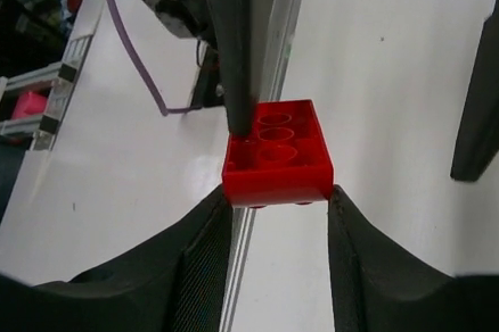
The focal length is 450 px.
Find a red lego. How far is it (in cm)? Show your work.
Pixel: (278, 151)
Endpoints: (226, 157), (327, 150)
Apparent size = sqrt((327 - 226)^2 + (157 - 150)^2) = 101 px
Actual size: about 3.2 cm
Depth = focal length * actual size / apparent size = 450 * 3.2 / 101 = 14.3 cm
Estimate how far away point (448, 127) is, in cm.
37.6
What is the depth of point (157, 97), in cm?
64.2
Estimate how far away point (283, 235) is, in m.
0.441
